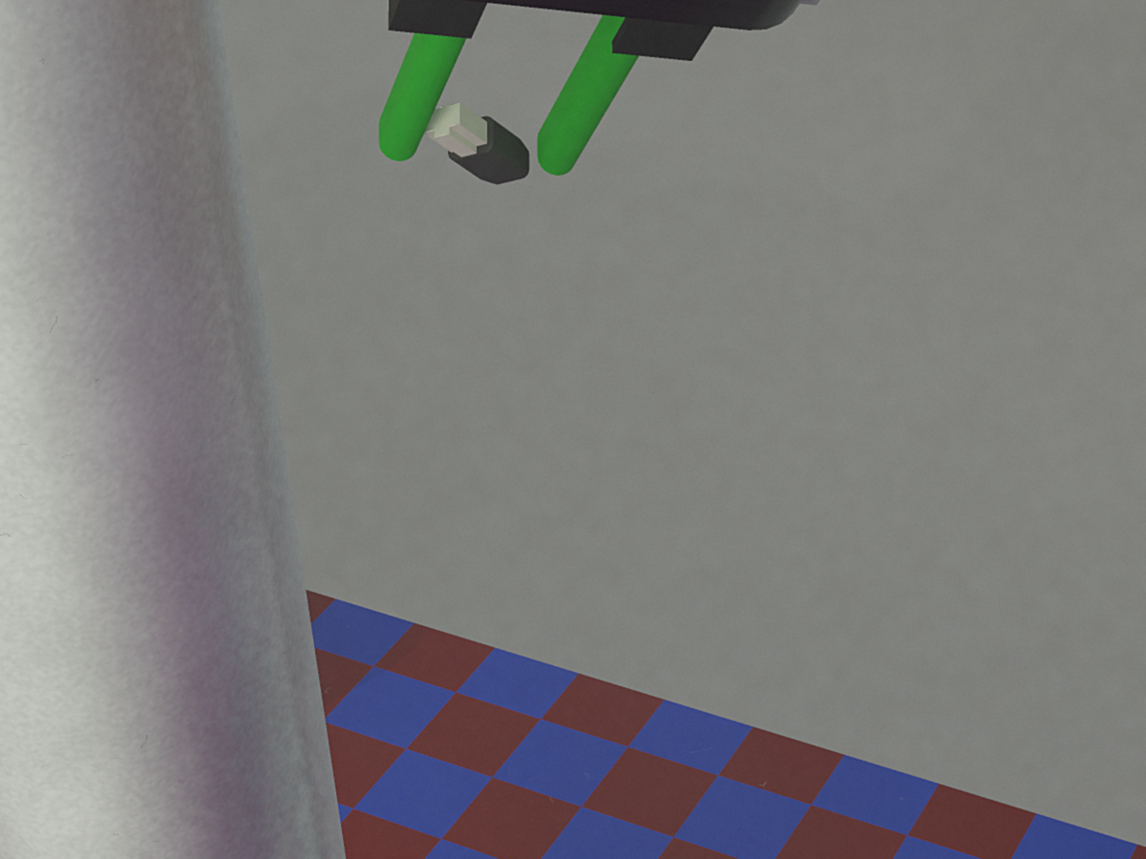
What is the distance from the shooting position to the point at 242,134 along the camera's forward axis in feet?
9.154

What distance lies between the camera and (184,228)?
0.793ft

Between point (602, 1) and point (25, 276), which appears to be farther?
point (602, 1)

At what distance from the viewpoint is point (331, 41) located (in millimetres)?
2984

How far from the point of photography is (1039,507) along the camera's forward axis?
2.155m

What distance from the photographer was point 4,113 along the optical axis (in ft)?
0.724

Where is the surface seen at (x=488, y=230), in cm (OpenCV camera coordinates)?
(-8.5, -20.0, 259.0)

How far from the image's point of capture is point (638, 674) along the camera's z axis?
1.986 meters

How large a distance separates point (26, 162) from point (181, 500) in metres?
0.045

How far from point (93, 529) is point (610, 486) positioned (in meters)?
1.951

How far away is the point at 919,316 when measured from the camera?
2.422 meters

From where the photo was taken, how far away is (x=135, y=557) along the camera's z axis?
257mm

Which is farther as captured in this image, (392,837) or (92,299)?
(392,837)

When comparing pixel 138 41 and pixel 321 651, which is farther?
pixel 321 651

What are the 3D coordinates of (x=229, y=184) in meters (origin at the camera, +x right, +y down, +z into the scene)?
(-0.033, -0.024, 0.250)

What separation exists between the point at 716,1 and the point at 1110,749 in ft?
4.558

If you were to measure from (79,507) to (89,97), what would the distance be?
0.045 meters
